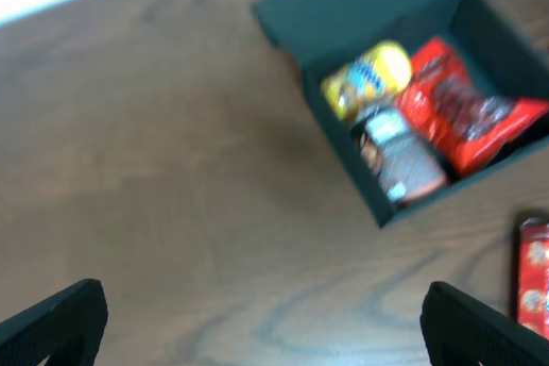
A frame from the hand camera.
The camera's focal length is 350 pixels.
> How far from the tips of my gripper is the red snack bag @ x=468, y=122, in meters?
0.325 meters
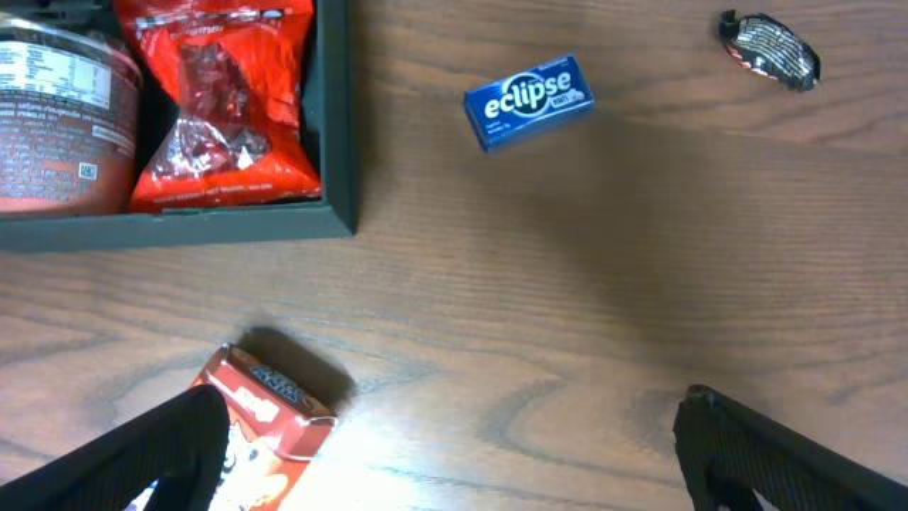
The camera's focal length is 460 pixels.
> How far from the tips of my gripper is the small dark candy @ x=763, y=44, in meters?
0.353 meters
